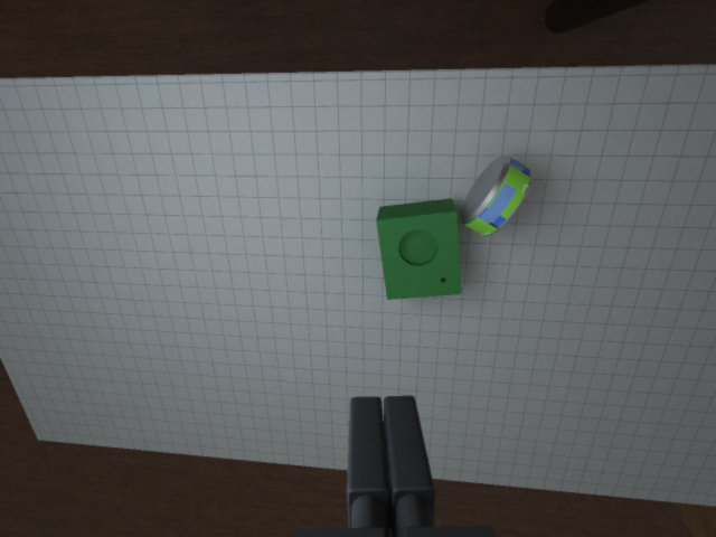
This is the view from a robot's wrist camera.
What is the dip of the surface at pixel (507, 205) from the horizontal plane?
5 deg.
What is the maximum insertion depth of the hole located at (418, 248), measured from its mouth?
0.9 centimetres.
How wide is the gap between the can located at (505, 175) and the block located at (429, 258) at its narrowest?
0.5 centimetres.
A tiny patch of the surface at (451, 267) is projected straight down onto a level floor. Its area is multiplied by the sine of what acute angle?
90 deg.
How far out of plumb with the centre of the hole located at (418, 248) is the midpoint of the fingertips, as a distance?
7.0 centimetres.
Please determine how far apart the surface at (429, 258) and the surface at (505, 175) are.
12.7 centimetres.
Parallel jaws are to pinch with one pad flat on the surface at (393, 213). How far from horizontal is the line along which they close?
1 deg.
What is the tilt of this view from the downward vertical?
25 deg.
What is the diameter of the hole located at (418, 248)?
4.5 centimetres.
